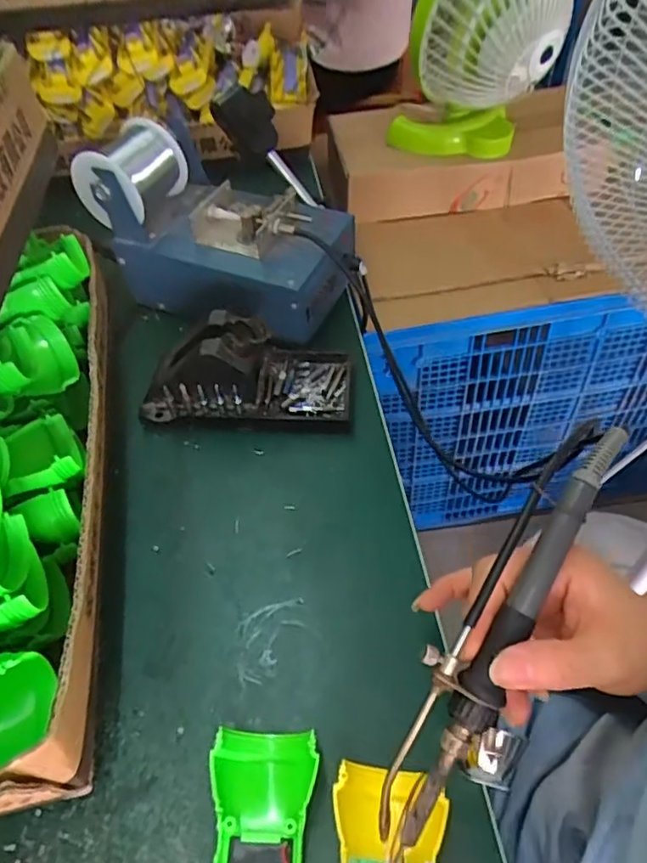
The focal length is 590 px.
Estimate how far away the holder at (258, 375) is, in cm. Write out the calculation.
Edge pixels: (156, 367), (351, 370)
Physical size ≈ 14.8 cm
Size in pixels = sqrt((351 - 156)^2 + (370 - 367)^2) = 195 px
Depth = focal length * physical size / size in pixels = 590 * 14.8 / 195 = 44.8 cm
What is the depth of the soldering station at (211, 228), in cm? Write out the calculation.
Edge pixels: (71, 161), (334, 306)
Physical size ≈ 25.6 cm
Size in pixels = sqrt((334 - 71)^2 + (306 - 161)^2) = 300 px
Depth = focal length * physical size / size in pixels = 590 * 25.6 / 300 = 50.3 cm
